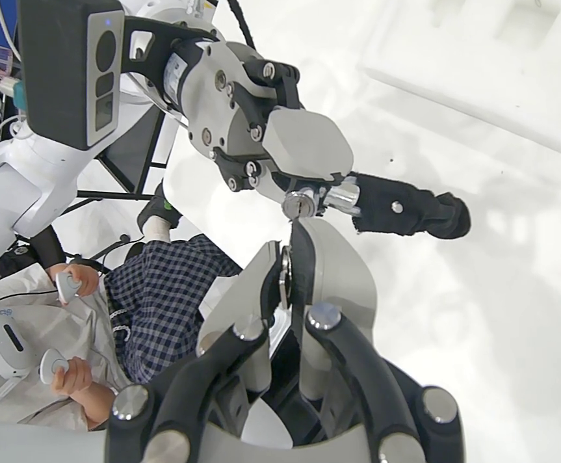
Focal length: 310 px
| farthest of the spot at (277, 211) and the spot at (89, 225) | The spot at (89, 225). |
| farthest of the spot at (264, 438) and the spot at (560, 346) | The spot at (264, 438). |
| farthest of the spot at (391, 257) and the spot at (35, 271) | The spot at (35, 271). |
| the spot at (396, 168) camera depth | 42.2 cm. |
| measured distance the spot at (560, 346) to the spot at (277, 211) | 43.2 cm. |
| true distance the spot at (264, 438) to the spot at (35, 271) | 81.6 cm. |
